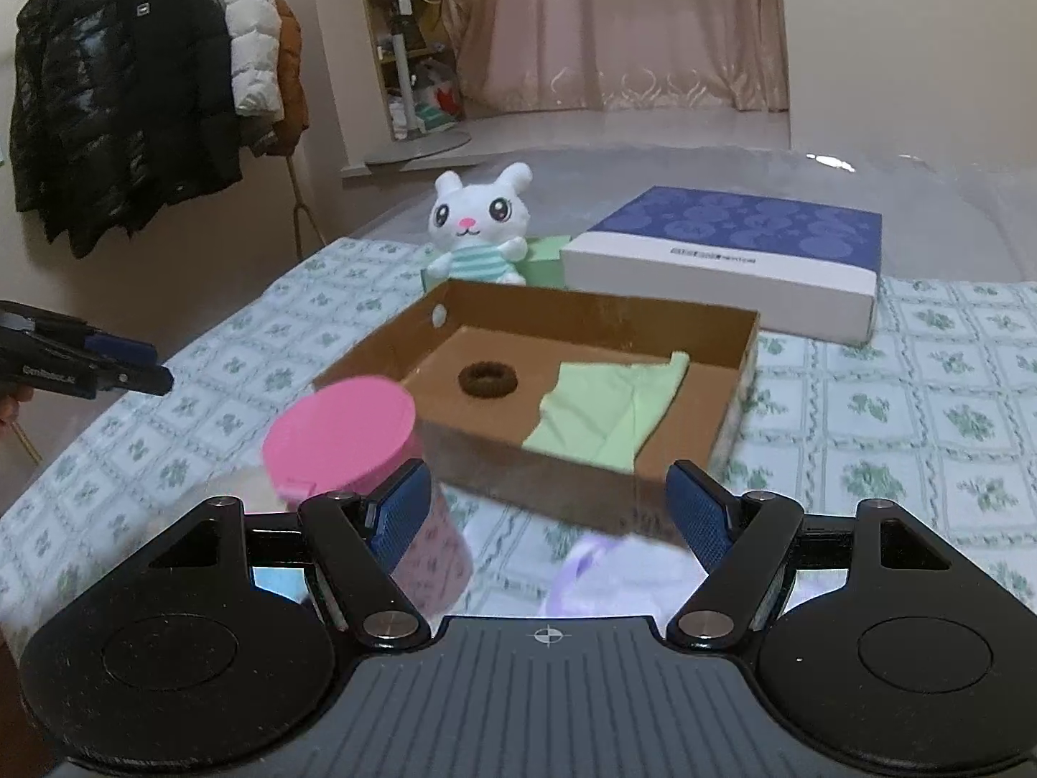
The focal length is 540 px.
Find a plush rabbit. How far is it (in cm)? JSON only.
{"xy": [478, 225], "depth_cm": 61.0}
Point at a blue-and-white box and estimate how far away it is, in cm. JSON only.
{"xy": [801, 264], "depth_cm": 51.5}
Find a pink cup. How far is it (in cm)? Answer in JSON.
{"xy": [347, 435], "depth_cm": 26.9}
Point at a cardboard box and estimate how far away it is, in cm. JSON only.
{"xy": [467, 322], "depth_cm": 60.9}
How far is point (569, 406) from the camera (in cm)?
45.9
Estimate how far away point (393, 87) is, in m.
1.89
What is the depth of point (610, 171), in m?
1.11
